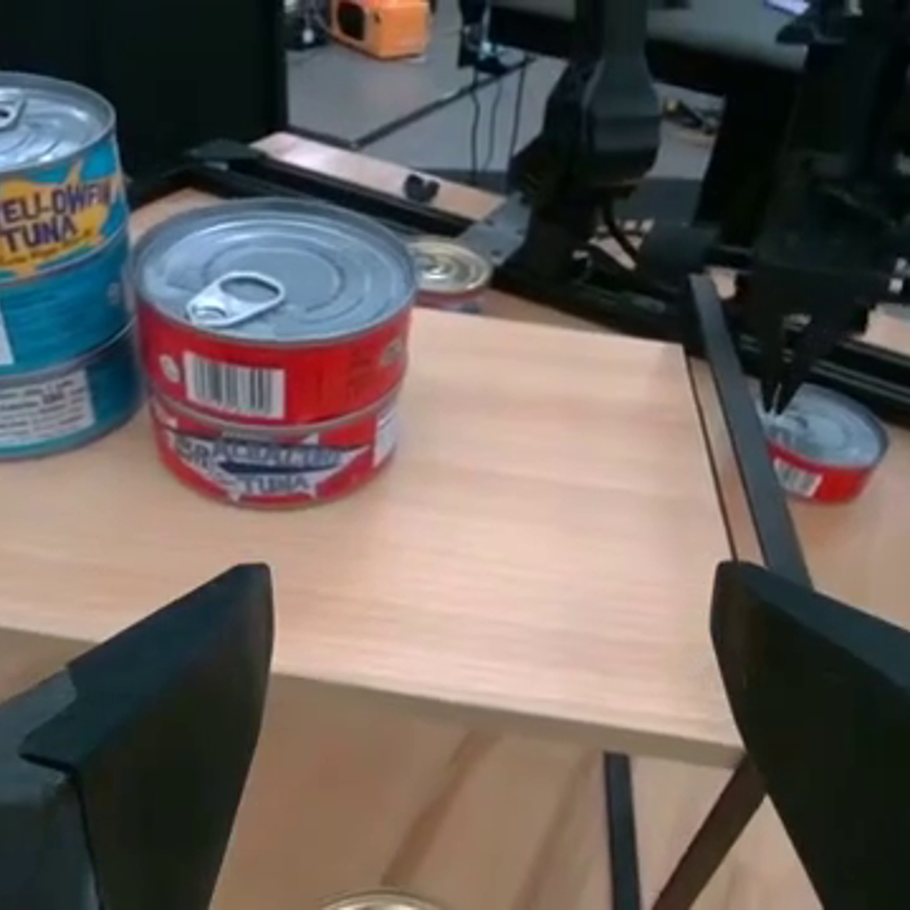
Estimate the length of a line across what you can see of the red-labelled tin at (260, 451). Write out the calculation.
True size: about 7.5 cm
Opposite edges: (161, 454), (396, 447)
Size in the image = sqrt((396 - 161)^2 + (454 - 447)^2) = 235 px
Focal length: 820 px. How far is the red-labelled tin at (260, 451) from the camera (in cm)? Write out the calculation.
Depth = focal length * true size / size in the image = 820 * 7.5 / 235 = 26.2 cm
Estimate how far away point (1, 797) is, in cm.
5.1
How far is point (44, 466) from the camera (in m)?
0.265
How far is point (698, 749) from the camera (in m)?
0.212
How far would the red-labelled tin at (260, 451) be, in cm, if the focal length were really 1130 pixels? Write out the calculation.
Depth = focal length * true size / size in the image = 1130 * 7.5 / 235 = 36.1 cm
